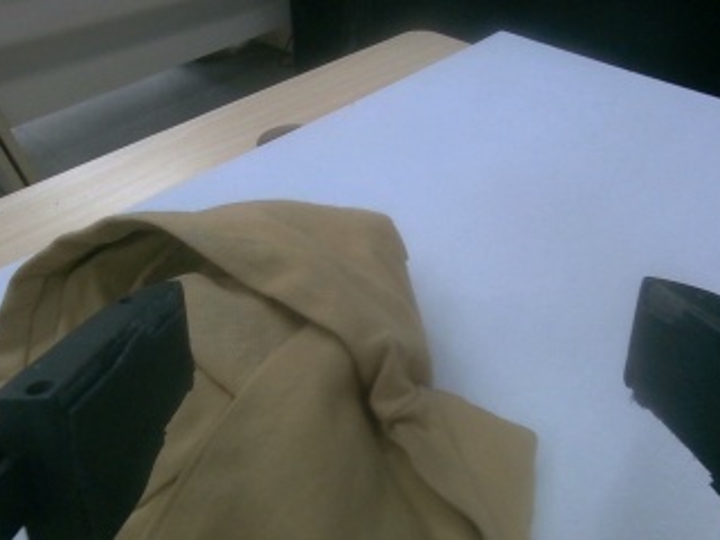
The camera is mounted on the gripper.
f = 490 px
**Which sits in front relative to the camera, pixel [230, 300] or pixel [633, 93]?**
pixel [230, 300]

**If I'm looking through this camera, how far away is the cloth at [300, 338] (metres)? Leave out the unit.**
0.124

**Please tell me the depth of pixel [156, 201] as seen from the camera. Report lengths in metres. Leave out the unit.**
0.283

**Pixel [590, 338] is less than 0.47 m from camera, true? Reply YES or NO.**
YES.

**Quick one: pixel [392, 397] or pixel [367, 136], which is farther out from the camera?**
pixel [367, 136]

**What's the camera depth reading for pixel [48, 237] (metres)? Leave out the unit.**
0.294

